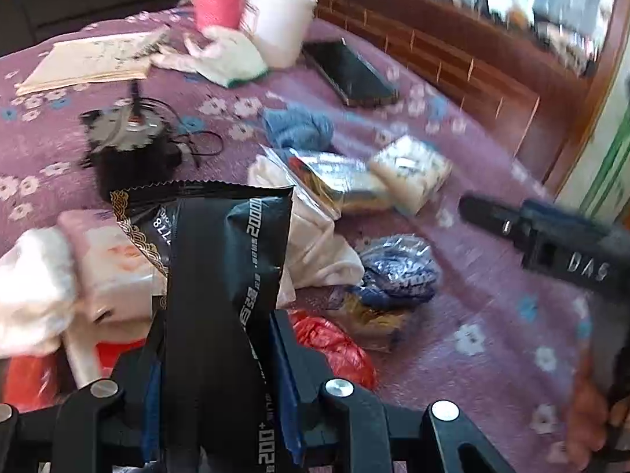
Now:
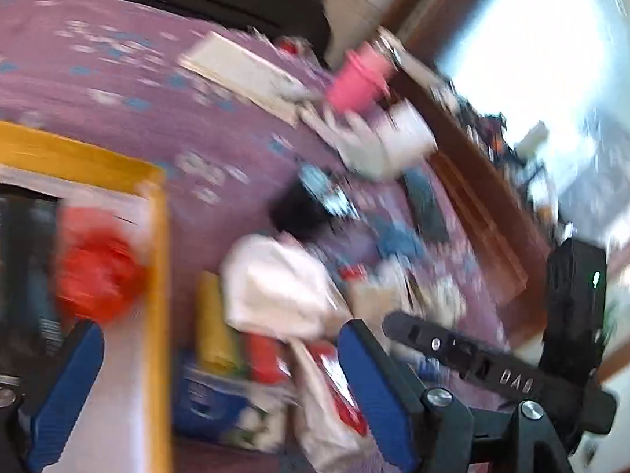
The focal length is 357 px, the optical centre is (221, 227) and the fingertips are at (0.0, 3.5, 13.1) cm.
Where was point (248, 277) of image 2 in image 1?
out of view
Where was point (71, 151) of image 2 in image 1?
out of view
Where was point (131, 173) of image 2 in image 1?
out of view
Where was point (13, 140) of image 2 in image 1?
out of view
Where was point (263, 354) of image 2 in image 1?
[25, 375]
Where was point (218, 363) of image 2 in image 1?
out of view
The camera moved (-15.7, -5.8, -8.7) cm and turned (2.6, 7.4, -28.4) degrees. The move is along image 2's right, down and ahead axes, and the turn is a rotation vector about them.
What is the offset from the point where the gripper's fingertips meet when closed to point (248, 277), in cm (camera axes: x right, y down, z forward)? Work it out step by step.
In image 1: out of view, so can't triangulate
Depth by eye ~ 21.5 cm
Right of the camera = (x - centre x) * depth / focal length = (248 - 221) * 21.5 / 357 = 1.6 cm
Down from the camera = (y - centre y) * depth / focal length = (277 - 227) * 21.5 / 357 = 3.0 cm
Offset = (right, down, depth) - fingertips = (1.6, 3.0, 21.5) - (0.0, 3.5, 13.1) = (1.6, -0.5, 8.4) cm
Between the fingers? no
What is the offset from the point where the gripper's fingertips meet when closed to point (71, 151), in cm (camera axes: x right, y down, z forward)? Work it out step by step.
In image 1: out of view, so can't triangulate
Depth by eye ~ 23.0 cm
Right of the camera ~ -10.5 cm
Down from the camera ~ -5.3 cm
Offset = (right, down, depth) - fingertips = (-10.5, -5.3, 23.0) - (0.0, 3.5, 13.1) = (-10.5, -8.8, 9.9) cm
Between the fingers? no
